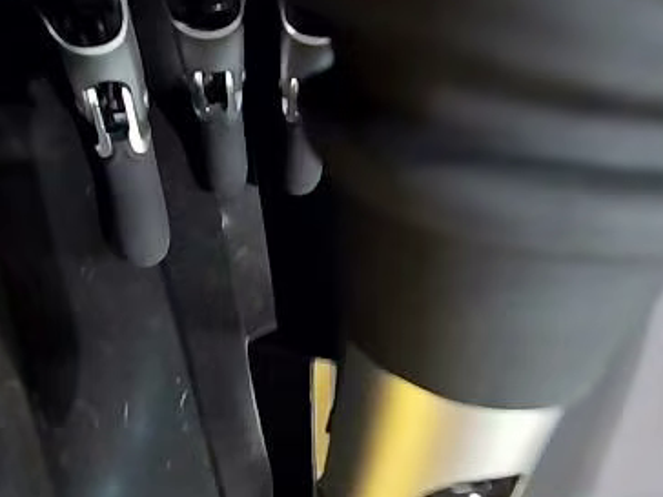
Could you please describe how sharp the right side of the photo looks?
Rather blurry, I'm afraid.
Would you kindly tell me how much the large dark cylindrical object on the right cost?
I'm afraid the photo doesn't show what that object cost, so I can't tell.
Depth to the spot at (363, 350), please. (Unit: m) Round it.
0.07
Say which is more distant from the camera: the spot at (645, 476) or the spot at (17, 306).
spot at (645, 476)
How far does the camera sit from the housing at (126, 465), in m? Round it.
0.10
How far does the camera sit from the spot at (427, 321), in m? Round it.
0.06
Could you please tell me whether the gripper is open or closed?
I'm sorry, but I can't tell from this photo whether the gripper is open or closed.
